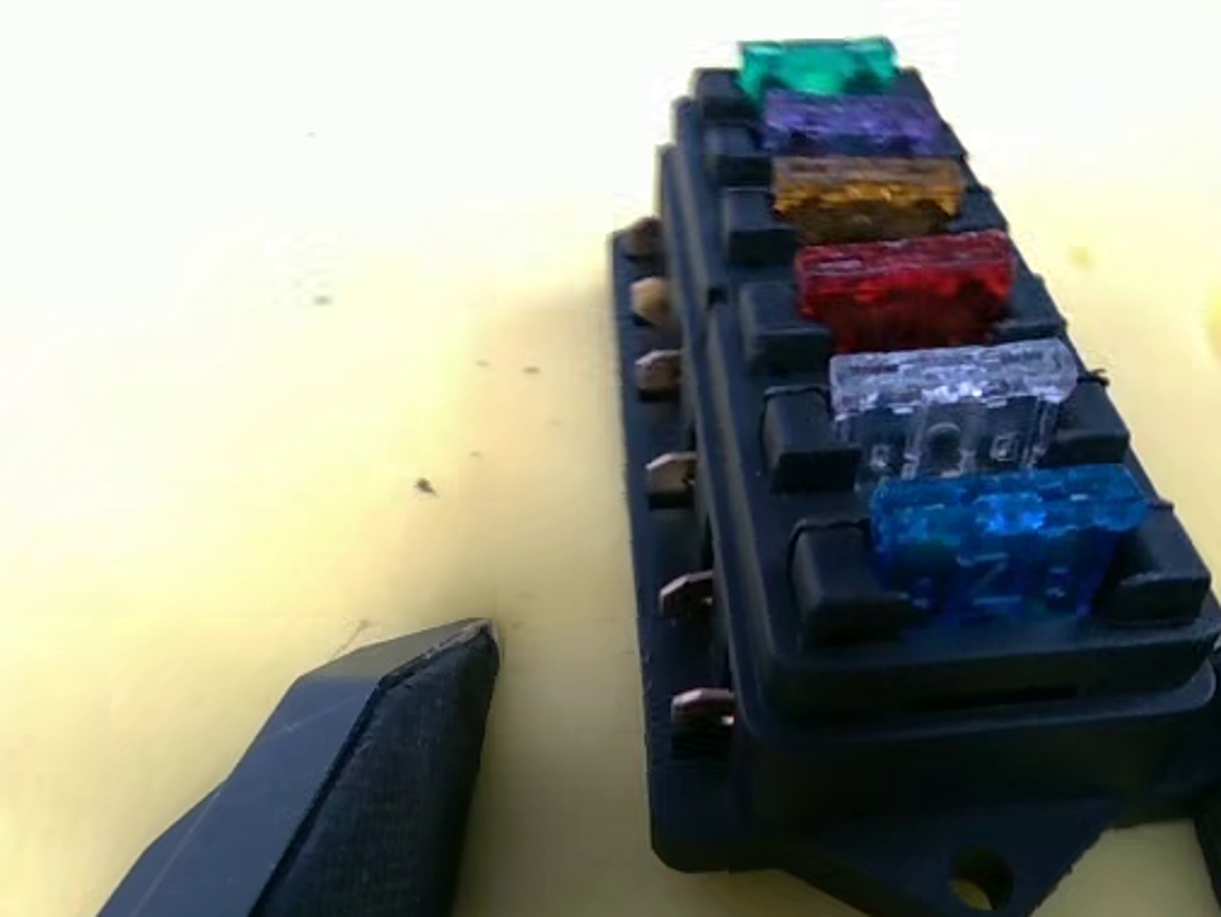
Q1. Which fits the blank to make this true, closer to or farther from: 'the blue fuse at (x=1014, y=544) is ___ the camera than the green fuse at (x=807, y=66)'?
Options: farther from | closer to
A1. closer to

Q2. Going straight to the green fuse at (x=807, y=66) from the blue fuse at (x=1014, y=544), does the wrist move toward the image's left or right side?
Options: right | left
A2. left

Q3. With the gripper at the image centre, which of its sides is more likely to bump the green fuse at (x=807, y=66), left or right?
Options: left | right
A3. right

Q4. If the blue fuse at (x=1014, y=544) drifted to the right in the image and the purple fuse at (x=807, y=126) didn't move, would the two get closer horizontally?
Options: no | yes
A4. no

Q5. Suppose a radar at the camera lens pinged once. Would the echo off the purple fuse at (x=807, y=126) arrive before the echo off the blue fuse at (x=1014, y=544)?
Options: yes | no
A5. no

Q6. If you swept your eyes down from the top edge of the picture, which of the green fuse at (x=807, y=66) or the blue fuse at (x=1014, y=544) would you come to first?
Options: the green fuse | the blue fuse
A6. the green fuse

